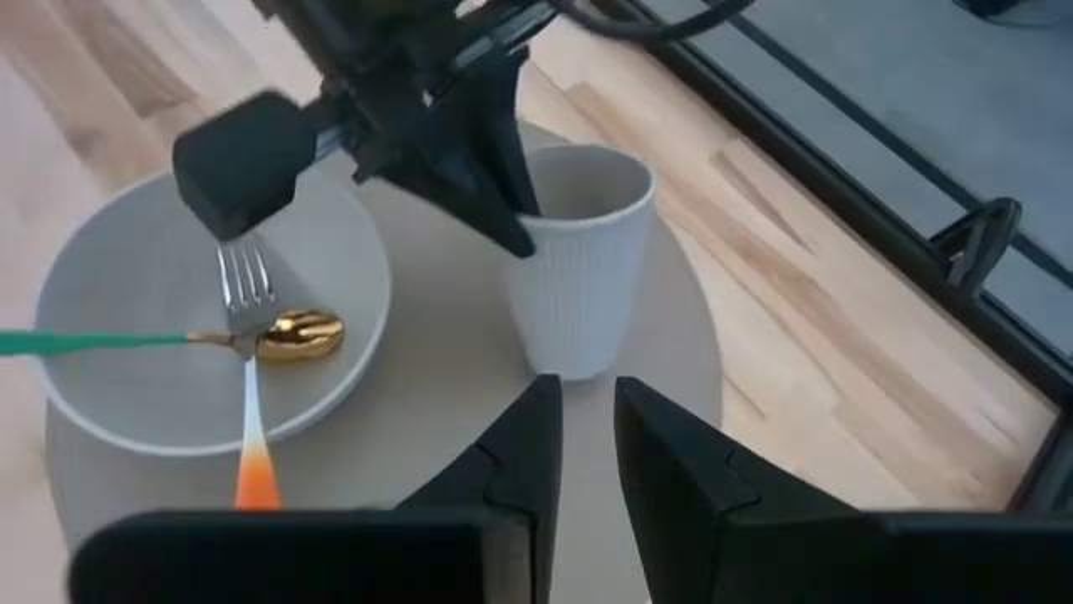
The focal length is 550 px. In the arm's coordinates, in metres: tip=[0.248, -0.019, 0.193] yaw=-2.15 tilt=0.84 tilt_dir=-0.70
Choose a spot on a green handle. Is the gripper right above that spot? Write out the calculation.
Green handle: pixel (101, 341)
Where the gripper would land: (509, 511)
Gap right in the image ≈ -0.194 m
Gap up in the image ≈ 0.063 m
Image right, in the arm's axes = (cos(yaw), sin(yaw)) = (cos(-2.15), sin(-2.15)) = (-0.547, -0.837)
Image up, in the arm's axes = (-sin(yaw), cos(yaw)) = (0.837, -0.547)
Move = gap right × image right + gap up × image up = -0.194 × (-0.547, -0.837) + 0.063 × (0.837, -0.547) = (0.159, 0.128) m
New position = tip + move = (0.248, -0.019) + (0.159, 0.128) = (0.407, 0.109) m
Distance to move = √(0.159² + 0.128²) = 0.204 m
Lined up (within 0.02 m)? 0.204 ≥ 0.02, so no
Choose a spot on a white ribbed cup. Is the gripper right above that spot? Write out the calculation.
White ribbed cup: pixel (577, 252)
Where the gripper would land: (509, 511)
Gap right in the image ≈ 0.017 m
Gap up in the image ≈ 0.094 m
Image right, in the arm's axes = (cos(yaw), sin(yaw)) = (cos(-2.15), sin(-2.15)) = (-0.547, -0.837)
Image up, in the arm's axes = (-sin(yaw), cos(yaw)) = (0.837, -0.547)
Move = gap right × image right + gap up × image up = 0.017 × (-0.547, -0.837) + 0.094 × (0.837, -0.547) = (0.069, -0.066) m
New position = tip + move = (0.248, -0.019) + (0.069, -0.066) = (0.317, -0.085) m
Distance to move = √(0.069² + (-0.066)²) = 0.095 m
Lined up (within 0.02 m)? 0.095 ≥ 0.02, so no
